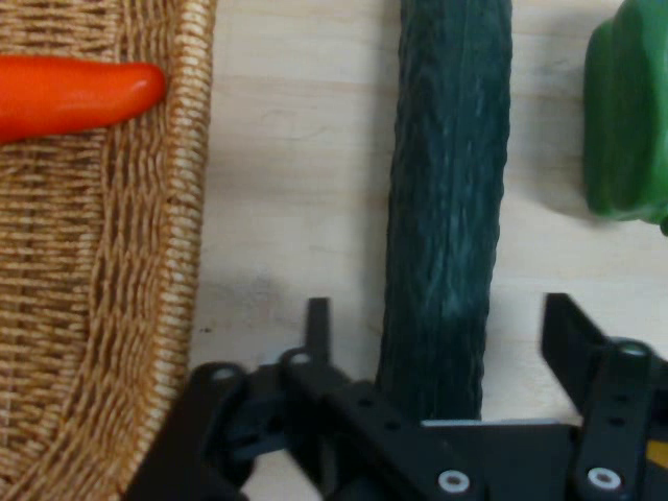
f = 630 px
In three-dimensional space, how far apart are point (21, 304) and point (495, 224)? Use a full sentence.
Answer:
In the real scene, point (21, 304) and point (495, 224) are separated by 16.7 cm, point to point.
Give me the depth of the cucumber located at (449, 210). Use a full sentence. If it isn't there, say "N/A".
Answer:
Along the camera's viewing axis, the cucumber located at (449, 210) is 20.9 cm out.
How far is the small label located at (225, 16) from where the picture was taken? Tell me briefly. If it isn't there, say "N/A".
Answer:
N/A
Point (82, 181) is less than 40 cm from camera, true?
Answer:
yes
